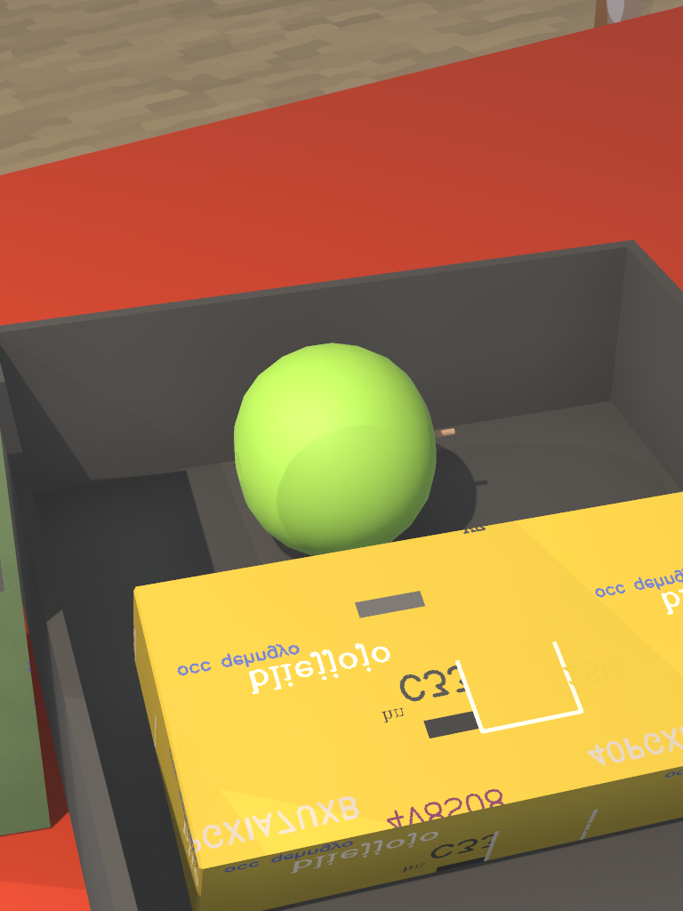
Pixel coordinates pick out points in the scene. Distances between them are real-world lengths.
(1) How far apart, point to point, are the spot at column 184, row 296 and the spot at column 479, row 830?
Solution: 0.380 m
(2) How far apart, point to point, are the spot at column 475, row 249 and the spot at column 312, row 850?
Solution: 0.436 m
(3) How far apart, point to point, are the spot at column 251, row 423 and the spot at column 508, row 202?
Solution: 0.334 m
